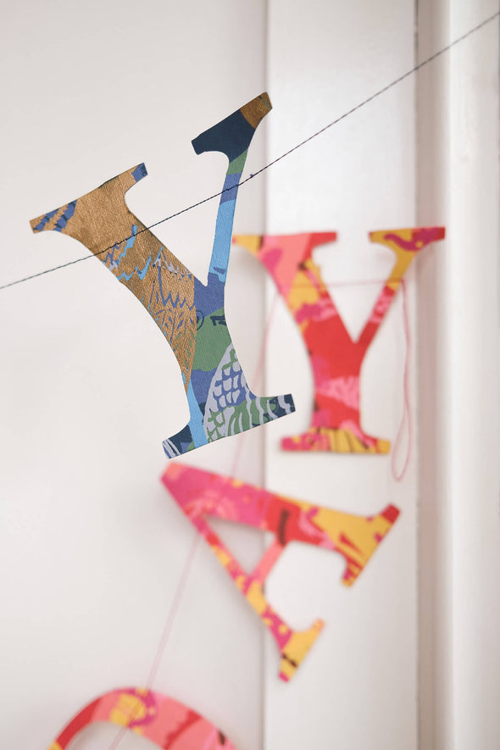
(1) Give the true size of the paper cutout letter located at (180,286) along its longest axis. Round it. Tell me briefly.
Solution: My estimate is 12 centimetres.
